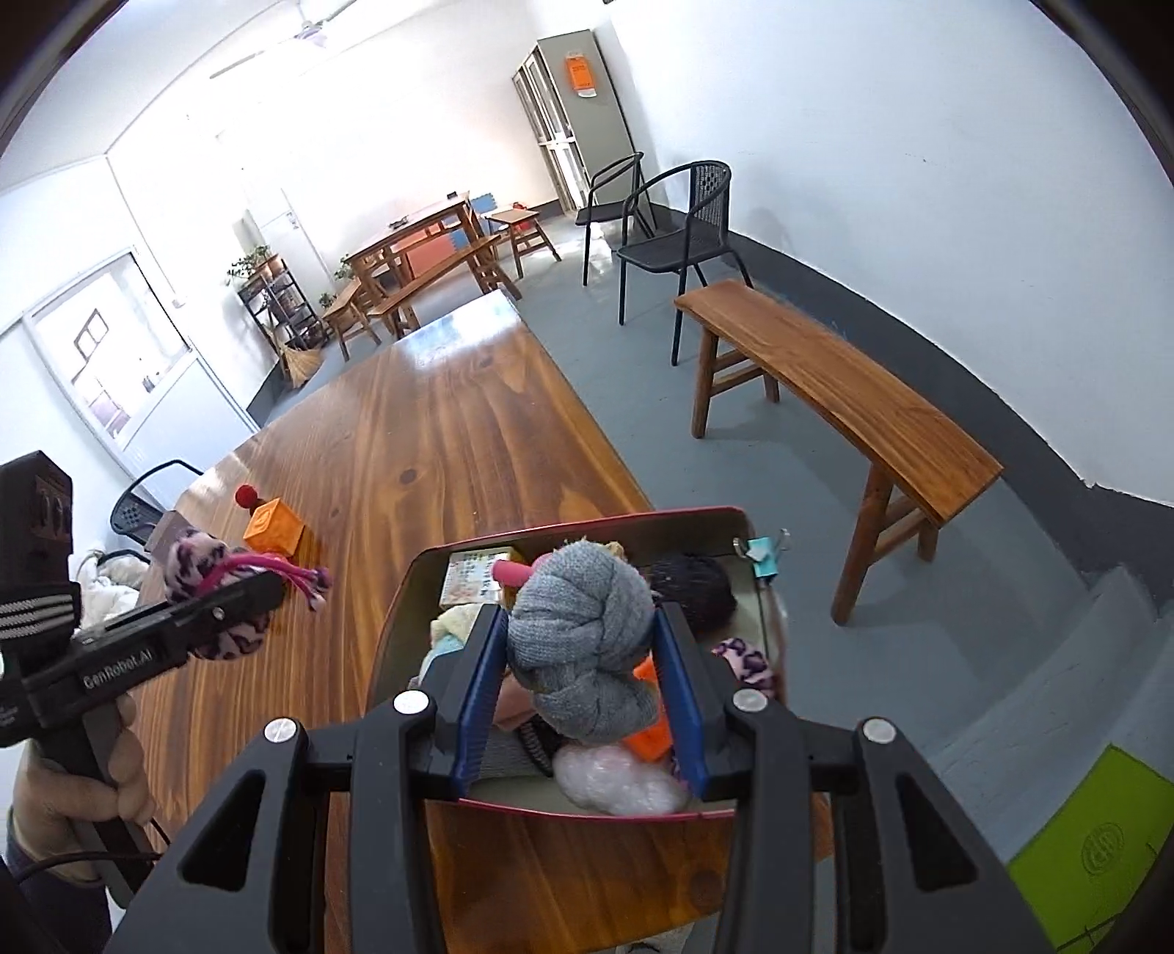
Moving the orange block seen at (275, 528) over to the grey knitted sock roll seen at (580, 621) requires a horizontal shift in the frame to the right.
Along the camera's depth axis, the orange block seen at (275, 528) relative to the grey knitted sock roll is farther.
